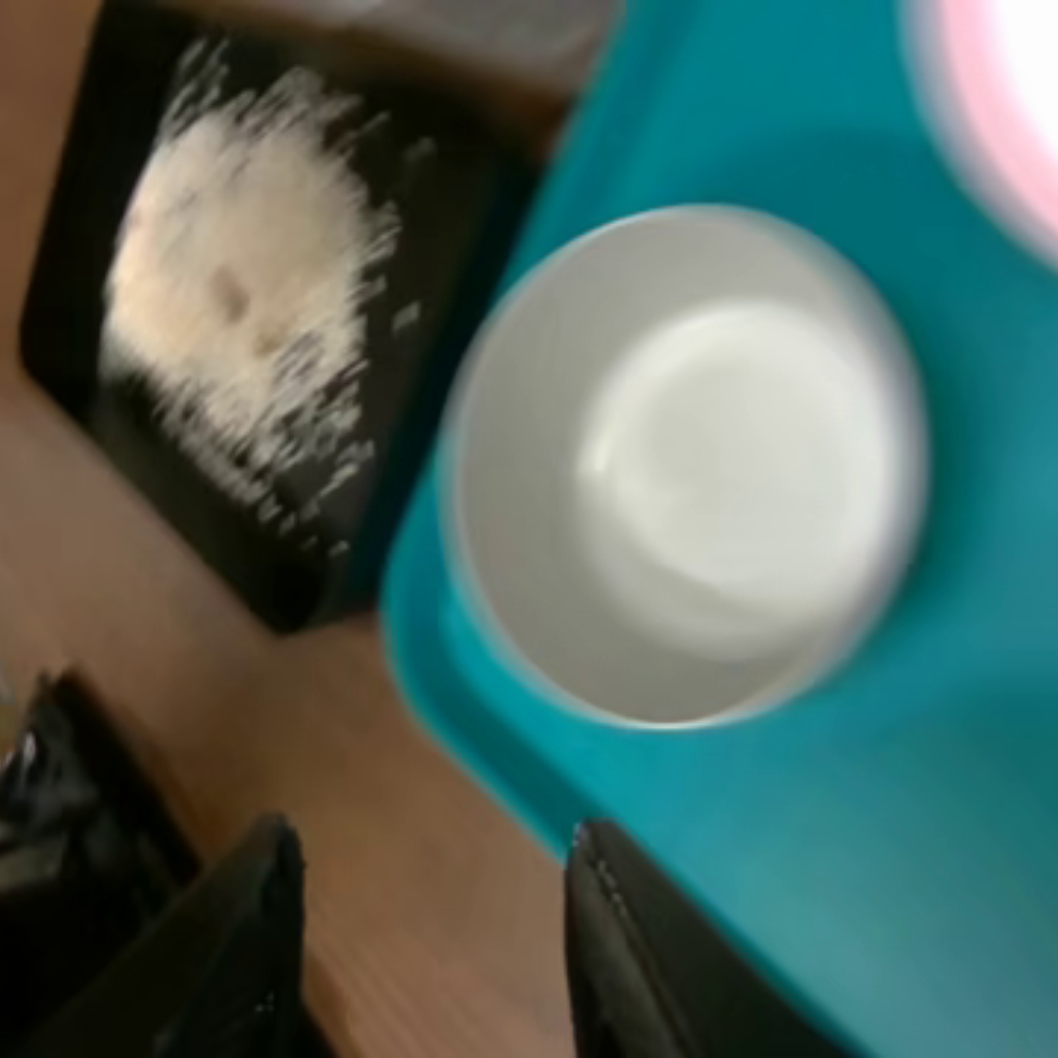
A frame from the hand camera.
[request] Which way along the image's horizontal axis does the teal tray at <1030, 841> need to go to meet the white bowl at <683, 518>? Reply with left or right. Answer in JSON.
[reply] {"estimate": "left"}
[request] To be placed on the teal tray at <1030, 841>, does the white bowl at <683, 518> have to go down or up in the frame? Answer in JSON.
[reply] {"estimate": "down"}
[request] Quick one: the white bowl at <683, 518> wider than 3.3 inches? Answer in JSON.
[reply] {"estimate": true}
